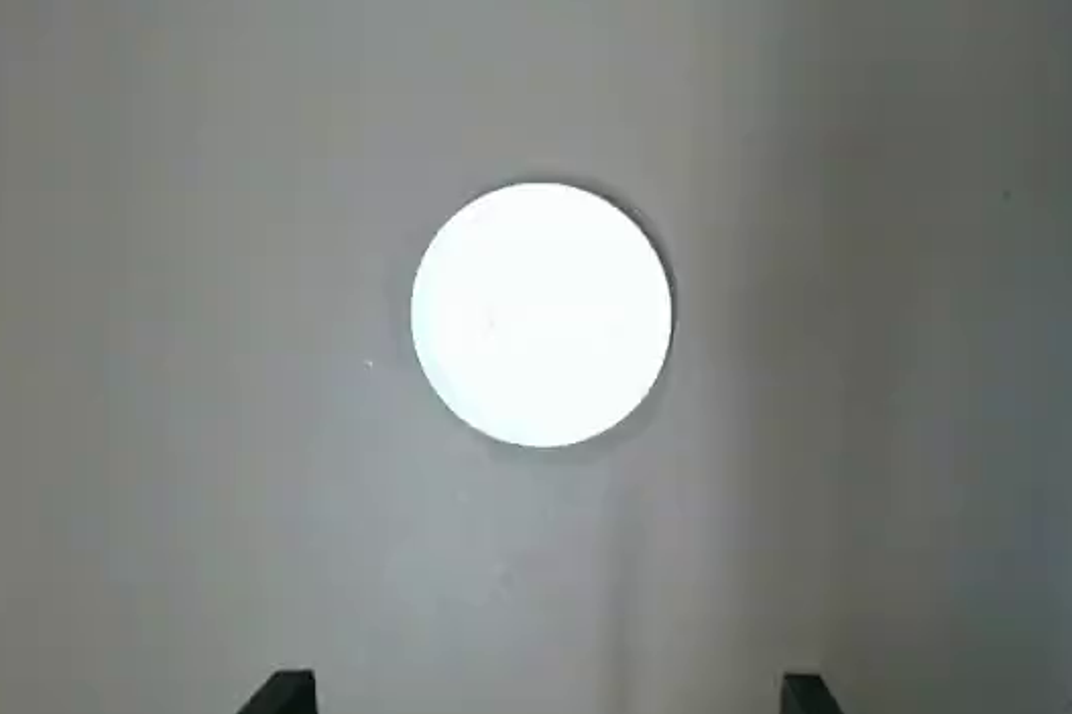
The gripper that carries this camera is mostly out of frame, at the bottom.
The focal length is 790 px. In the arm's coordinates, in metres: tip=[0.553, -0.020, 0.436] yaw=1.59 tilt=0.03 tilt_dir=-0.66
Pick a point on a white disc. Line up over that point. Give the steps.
White disc: pixel (540, 295)
Going straight down, the gripper lands at: (604, 412)
Offset right in the image: about -0.046 m
Offset up in the image: about 0.085 m
Image right, in the arm's axes = (cos(yaw), sin(yaw)) = (cos(1.59), sin(1.59)) = (-0.019, 1.000)
Image up, in the arm's axes = (-sin(yaw), cos(yaw)) = (-1.000, -0.019)
Move = offset right * image right + offset up * image up = -0.046 * (-0.019, 1.000) + 0.085 * (-1.000, -0.019) = (-0.084, -0.048) m
Target = tip + move = (0.553, -0.020) + (-0.084, -0.048) = (0.469, -0.068) m
Length of the move = sqrt((-0.084)^2 + (-0.048)^2) = 0.097 m
Lined up already (within 0.02 m)? 0.097 >= 0.02, so no
